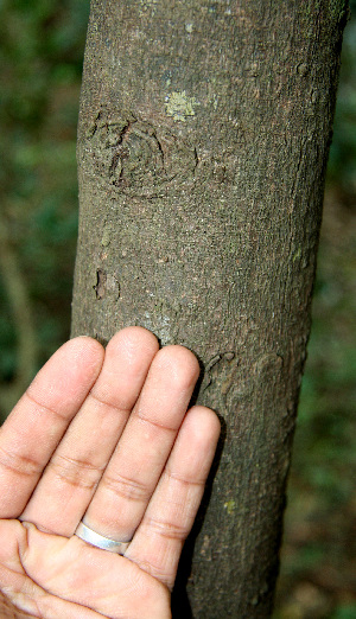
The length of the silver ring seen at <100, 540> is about 2.0 centimeters.
